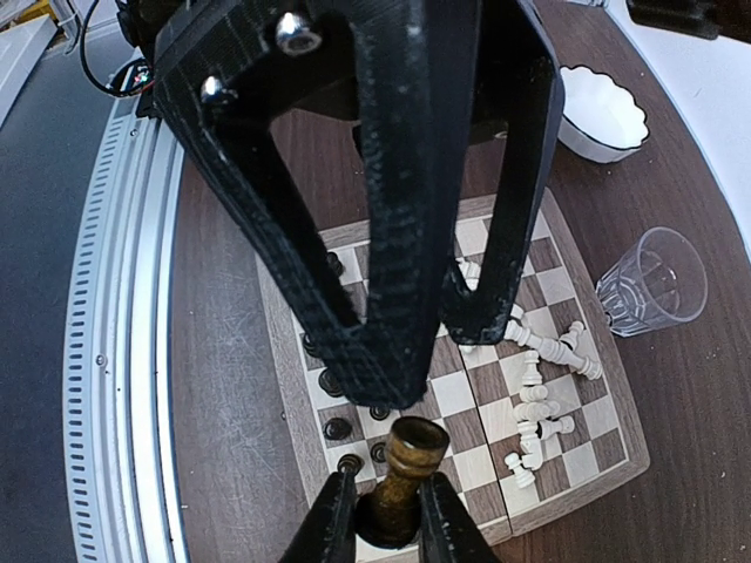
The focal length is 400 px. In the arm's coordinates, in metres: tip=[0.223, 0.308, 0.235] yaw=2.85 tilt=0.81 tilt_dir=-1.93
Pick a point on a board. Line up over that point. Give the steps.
Board: pixel (471, 398)
Going straight down, the gripper lands at: (387, 491)
Gap right in the image ≈ 0.077 m
Gap up in the image ≈ 0.042 m
Image right, in the arm's axes = (cos(yaw), sin(yaw)) = (cos(2.85), sin(2.85)) = (-0.958, 0.287)
Image up, in the arm's axes = (-sin(yaw), cos(yaw)) = (-0.287, -0.958)
Move = gap right · image right + gap up · image up = 0.077 · (-0.958, 0.287) + 0.042 · (-0.287, -0.958) = (-0.086, -0.018) m
New position = tip + move = (0.223, 0.308) + (-0.086, -0.018) = (0.137, 0.290) m
Distance to move = √((-0.086)² + (-0.018)²) = 0.088 m
Lined up already (within 0.02 m)? 0.088 ≥ 0.02, so no
